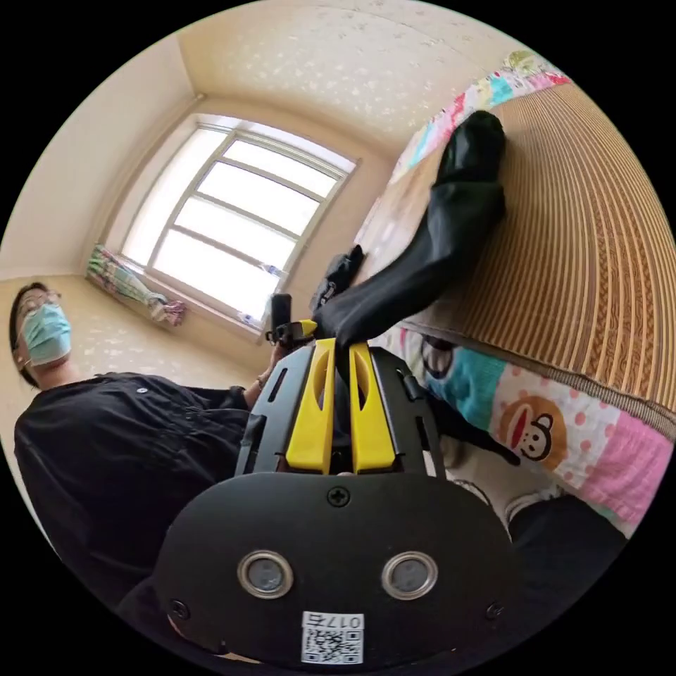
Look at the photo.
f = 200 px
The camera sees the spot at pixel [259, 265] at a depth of 1.575 m.
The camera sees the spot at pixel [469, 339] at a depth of 0.190 m.
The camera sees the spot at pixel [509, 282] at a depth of 0.161 m.
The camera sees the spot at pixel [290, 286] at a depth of 1.548 m.
